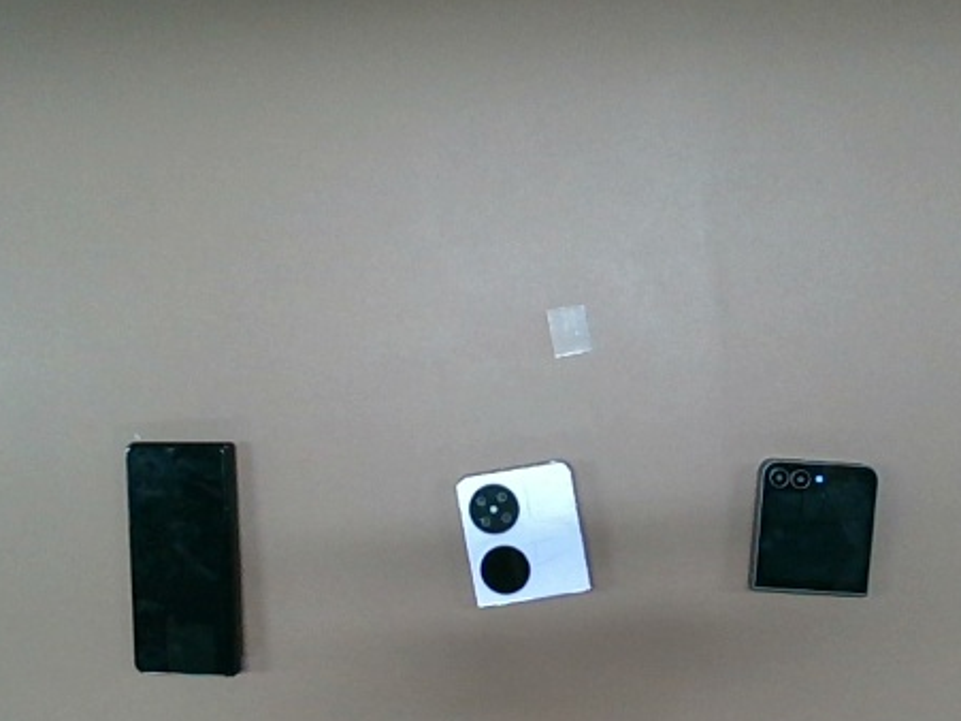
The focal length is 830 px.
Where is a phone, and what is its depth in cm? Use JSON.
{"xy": [180, 483], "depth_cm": 54.5}
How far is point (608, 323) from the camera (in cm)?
52.0
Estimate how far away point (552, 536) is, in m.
0.52
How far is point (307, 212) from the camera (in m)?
0.52
